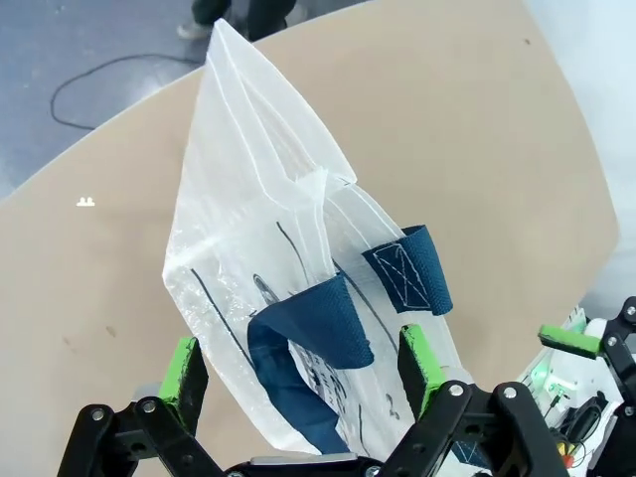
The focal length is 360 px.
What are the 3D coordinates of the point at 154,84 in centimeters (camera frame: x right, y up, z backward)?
(-61.5, 59.9, -117.5)

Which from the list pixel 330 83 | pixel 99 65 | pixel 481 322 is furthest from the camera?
pixel 99 65

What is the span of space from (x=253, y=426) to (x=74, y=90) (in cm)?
138.6

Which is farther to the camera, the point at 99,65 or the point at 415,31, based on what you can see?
the point at 99,65

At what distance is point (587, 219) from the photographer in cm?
53.5

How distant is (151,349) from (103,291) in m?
0.079

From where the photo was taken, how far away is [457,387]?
0.096 metres

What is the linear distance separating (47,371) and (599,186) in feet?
3.056

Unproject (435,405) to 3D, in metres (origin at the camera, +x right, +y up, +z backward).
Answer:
(0.032, -0.045, -0.089)

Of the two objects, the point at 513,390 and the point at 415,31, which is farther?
the point at 415,31

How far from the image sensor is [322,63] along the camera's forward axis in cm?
39.0

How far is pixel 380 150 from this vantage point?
41.1 centimetres

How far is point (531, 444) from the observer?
6.9cm

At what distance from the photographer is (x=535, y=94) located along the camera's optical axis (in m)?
0.494

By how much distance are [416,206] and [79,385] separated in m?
0.450

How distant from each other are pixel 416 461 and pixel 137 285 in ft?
1.119

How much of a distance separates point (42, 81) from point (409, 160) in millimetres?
1478

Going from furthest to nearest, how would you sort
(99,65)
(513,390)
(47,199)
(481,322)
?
1. (99,65)
2. (481,322)
3. (47,199)
4. (513,390)

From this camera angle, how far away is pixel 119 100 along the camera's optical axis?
1.141 m

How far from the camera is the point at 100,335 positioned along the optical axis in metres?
0.328

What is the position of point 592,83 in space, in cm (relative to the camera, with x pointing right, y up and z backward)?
(62.4, 36.2, -58.8)

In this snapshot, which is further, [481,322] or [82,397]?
[481,322]

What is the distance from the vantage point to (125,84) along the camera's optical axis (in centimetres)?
114.5
